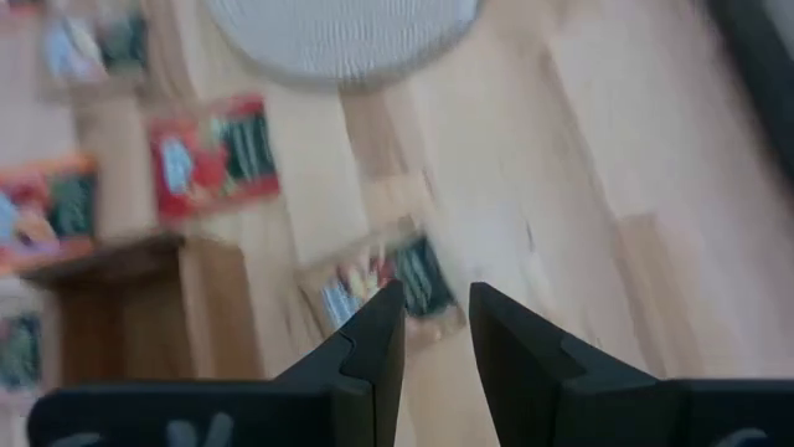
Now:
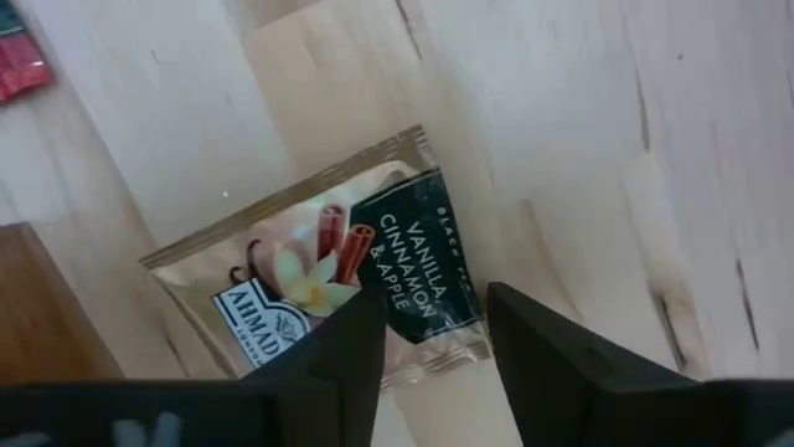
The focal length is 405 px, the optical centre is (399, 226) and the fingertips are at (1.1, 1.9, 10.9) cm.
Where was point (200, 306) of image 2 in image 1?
[314, 293]
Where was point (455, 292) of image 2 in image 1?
[436, 296]
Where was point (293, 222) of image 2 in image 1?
[358, 255]
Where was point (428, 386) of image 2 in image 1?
[423, 360]
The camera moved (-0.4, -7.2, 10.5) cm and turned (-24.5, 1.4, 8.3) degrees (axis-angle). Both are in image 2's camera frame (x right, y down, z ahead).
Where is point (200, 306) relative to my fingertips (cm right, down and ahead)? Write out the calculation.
Same point in image 1: (314, 293)
Lens distortion: small
Without the rotation = (314, 293) rotated by (24.5, -1.4, -8.3) degrees = (300, 130)
Parallax in y = 130 - 306 = -176 px
Pixels from centre = 130 - 226 = -96 px
Depth = (focal length * move down - pixels from centre * move ahead) / parallax = (405 * (-7.2) - (-96) * 10.5) / (-176) = (-2916 - (-1008)) / (-176) = -1908 / (-176) = 10.8 cm
Right of the camera = (x - centre x) * depth / focal length = (200 - 399) * 10.8 / 405 = -5.3 cm
Down from the camera = (y - centre y) * depth / focal length = (306 - 226) * 10.8 / 405 = 2.1 cm
From the fingertips = (right, down, depth) - fingertips = (-5.3, 2.1, 10.8) - (1.1, 1.9, 10.9) = (-6.4, 0.2, -0.1) cm
Between the fingers? no
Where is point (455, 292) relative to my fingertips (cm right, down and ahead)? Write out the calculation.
Same point in image 1: (436, 296)
Lens distortion: small
Without the rotation = (436, 296) rotated by (24.5, -1.4, -8.3) degrees = (424, 115)
Parallax in y = 115 - 292 = -177 px
Pixels from centre = 115 - 226 = -111 px
Depth = (focal length * move down - pixels from centre * move ahead) / parallax = (405 * (-7.2) - (-111) * 10.5) / (-177) = (-2916 - (-1165.5)) / (-177) = -1750.5 / (-177) = 9.9 cm
Right of the camera = (x - centre x) * depth / focal length = (455 - 399) * 9.9 / 405 = 1.4 cm
Down from the camera = (y - centre y) * depth / focal length = (292 - 226) * 9.9 / 405 = 1.6 cm
From the fingertips = (right, down, depth) - fingertips = (1.4, 1.6, 9.9) - (1.1, 1.9, 10.9) = (0.3, -0.3, -1.0) cm
Between the fingers? yes
